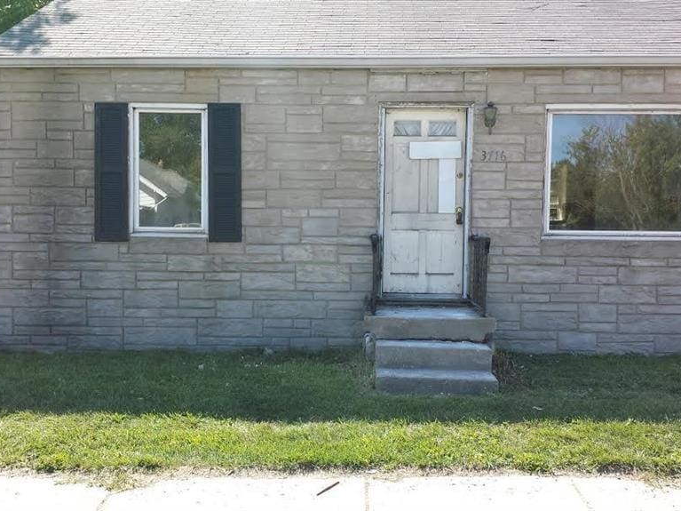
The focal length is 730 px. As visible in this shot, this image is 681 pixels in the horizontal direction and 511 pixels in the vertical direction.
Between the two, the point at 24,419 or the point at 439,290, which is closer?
the point at 24,419

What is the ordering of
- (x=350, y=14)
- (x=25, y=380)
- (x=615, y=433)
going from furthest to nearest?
(x=350, y=14) > (x=25, y=380) > (x=615, y=433)

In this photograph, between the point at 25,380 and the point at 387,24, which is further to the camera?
the point at 387,24

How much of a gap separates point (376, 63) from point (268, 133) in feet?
4.14

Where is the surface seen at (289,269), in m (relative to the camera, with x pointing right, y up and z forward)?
(-0.52, -0.14, 7.36)

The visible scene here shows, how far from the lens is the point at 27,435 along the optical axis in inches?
186

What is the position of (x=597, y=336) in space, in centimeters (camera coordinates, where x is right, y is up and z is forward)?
(256, -80, 731)

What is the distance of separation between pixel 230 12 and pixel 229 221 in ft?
9.98

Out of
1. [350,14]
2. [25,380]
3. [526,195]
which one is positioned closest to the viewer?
[25,380]

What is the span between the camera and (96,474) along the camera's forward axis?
4.21 meters

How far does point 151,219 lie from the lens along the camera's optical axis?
749cm

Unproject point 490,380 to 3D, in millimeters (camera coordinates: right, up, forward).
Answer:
(1191, -994, 5823)

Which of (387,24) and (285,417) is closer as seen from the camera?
(285,417)

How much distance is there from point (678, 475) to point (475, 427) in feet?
4.11

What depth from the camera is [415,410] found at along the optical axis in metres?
5.29

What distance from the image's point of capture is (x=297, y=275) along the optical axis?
7363 millimetres

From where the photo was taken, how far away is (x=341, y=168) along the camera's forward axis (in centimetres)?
731

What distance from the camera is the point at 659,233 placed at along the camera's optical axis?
24.1 ft

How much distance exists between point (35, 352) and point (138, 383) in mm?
1976

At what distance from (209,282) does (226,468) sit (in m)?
3.33

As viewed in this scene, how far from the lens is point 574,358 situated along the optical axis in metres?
7.09

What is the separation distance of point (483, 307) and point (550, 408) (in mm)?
1638

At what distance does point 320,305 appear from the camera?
7.37 meters
